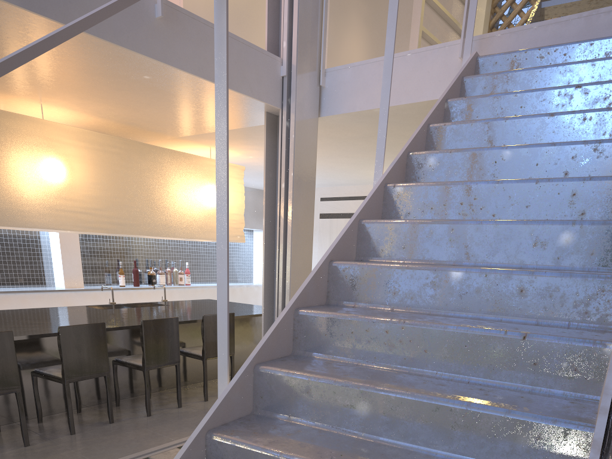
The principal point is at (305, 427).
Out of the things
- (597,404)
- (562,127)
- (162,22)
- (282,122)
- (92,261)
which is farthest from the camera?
(92,261)

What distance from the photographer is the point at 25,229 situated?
7.95 ft

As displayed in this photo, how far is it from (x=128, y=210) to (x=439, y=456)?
88.1 inches

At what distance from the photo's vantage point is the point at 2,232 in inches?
117

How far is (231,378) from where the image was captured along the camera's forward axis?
2492 mm

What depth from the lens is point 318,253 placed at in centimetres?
422

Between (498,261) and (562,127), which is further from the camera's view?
(562,127)

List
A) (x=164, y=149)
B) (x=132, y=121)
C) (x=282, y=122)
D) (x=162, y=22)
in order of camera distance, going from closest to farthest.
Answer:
(x=162, y=22) < (x=282, y=122) < (x=132, y=121) < (x=164, y=149)

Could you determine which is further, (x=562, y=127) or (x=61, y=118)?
(x=61, y=118)

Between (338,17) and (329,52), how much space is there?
223 millimetres

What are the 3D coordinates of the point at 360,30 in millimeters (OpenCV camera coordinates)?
(354, -2599, 3219)

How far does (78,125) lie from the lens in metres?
2.33

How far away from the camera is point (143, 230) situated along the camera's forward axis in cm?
245

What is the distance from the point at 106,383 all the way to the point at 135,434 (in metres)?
0.24

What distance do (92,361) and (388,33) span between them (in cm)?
143

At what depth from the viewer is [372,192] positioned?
110 centimetres

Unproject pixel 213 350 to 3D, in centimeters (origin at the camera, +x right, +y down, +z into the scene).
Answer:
(-44, -37, 234)

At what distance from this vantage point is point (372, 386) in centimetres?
74

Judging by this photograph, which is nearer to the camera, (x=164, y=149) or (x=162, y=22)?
(x=162, y=22)

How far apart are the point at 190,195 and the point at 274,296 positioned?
0.87m

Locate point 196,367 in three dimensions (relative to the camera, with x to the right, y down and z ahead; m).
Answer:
(-0.60, -0.32, 2.68)

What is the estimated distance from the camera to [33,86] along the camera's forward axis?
179 cm

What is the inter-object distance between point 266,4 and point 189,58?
21.7 inches
